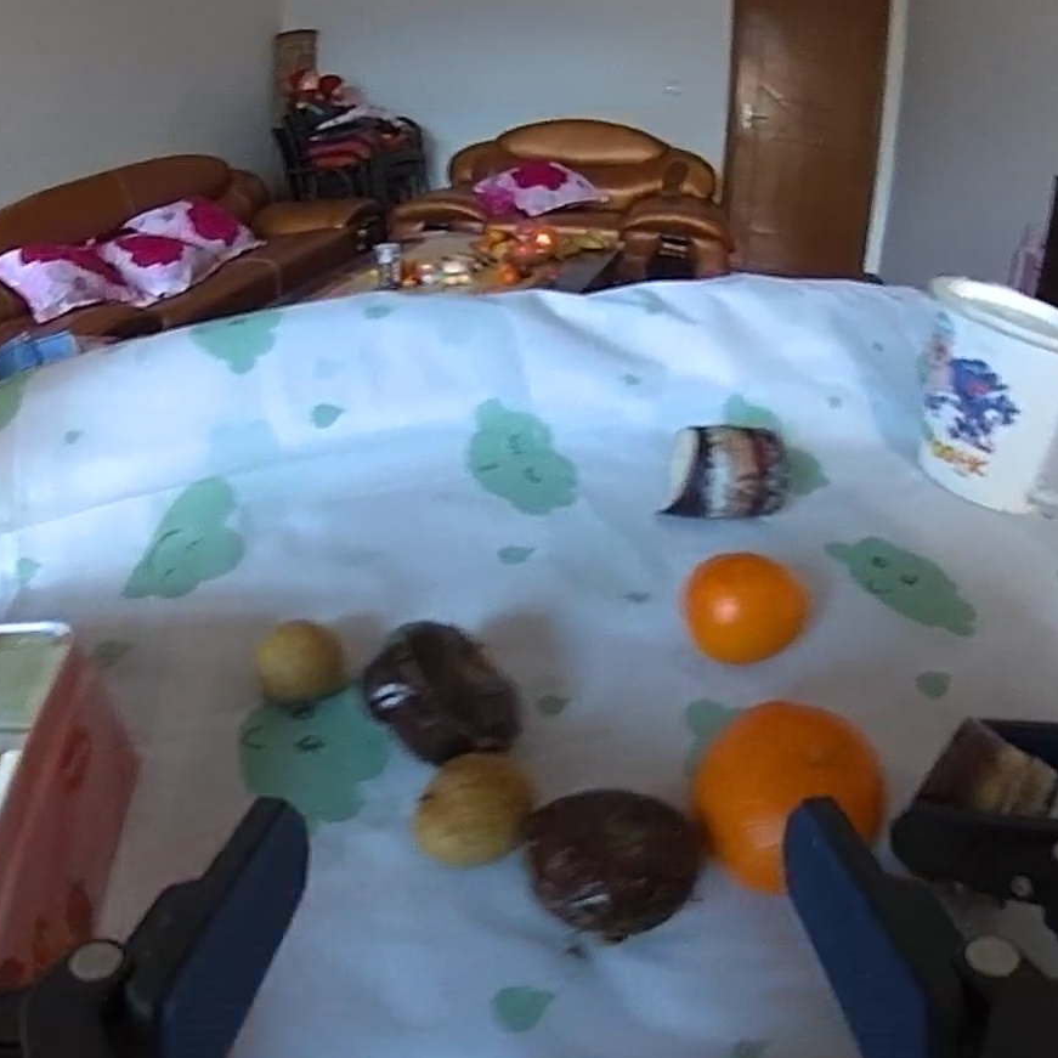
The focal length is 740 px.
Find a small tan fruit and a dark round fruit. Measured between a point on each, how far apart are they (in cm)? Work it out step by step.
Small tan fruit: pixel (474, 810), depth ≈ 16.1 cm
Dark round fruit: pixel (615, 859), depth ≈ 14.8 cm
Gap in the image plane ≈ 3.1 cm
Depth gap = 16.1 - 14.8 = 1.3 cm
Straight-line distance = √(gap in the image plane² + depth gap²) = √(3.1² + 1.3²) = 3.4 cm
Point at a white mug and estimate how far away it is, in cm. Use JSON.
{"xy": [1006, 361], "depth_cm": 26.7}
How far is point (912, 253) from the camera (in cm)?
314.9
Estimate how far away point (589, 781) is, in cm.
19.3
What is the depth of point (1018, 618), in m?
0.25
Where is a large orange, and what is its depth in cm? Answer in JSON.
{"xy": [778, 756], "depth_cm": 15.6}
